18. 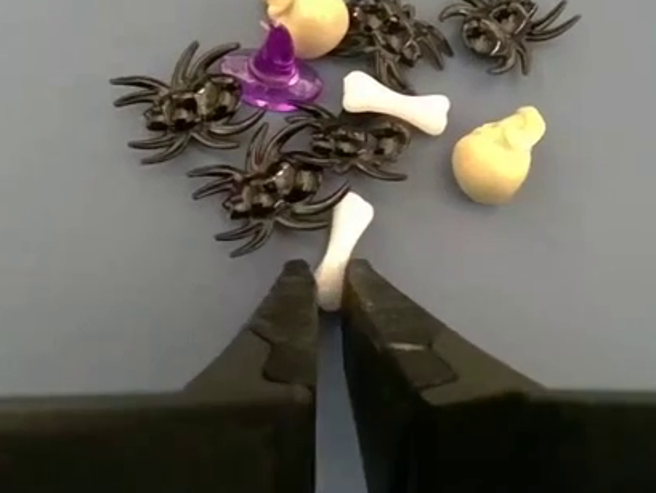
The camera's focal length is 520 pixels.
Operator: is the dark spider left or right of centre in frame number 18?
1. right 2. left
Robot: 2
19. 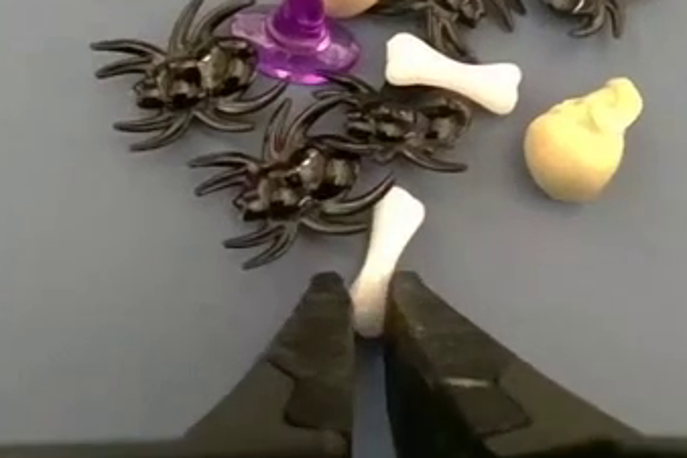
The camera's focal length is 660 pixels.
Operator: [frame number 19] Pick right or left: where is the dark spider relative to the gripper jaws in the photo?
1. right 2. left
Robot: 2
